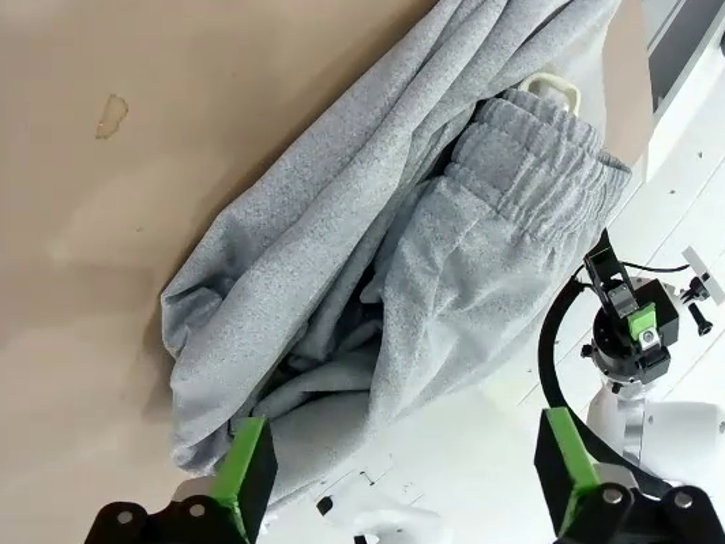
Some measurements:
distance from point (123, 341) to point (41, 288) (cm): 4.6
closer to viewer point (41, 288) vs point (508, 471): point (41, 288)
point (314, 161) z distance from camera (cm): 14.0
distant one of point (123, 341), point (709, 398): point (709, 398)
